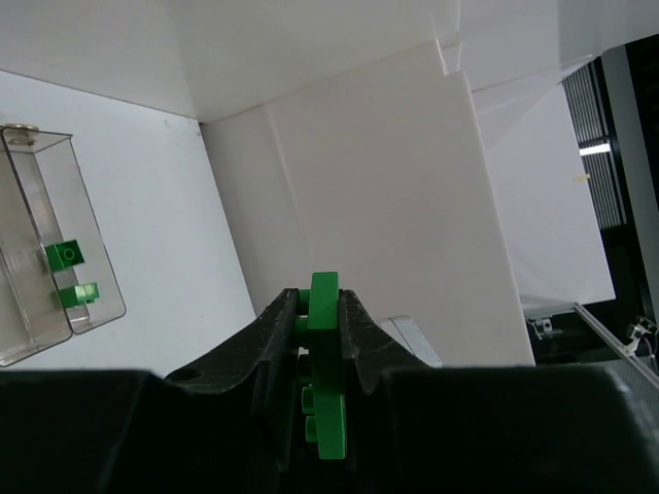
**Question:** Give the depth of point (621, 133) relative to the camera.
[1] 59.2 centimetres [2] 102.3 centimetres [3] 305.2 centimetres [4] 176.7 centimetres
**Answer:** [3] 305.2 centimetres

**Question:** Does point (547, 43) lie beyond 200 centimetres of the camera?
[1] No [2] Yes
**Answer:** [1] No

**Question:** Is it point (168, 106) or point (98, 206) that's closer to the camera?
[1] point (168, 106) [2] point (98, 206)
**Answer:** [2] point (98, 206)

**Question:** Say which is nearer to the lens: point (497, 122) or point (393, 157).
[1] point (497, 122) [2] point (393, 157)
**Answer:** [2] point (393, 157)

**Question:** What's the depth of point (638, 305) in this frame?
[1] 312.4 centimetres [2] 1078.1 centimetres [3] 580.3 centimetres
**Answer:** [1] 312.4 centimetres

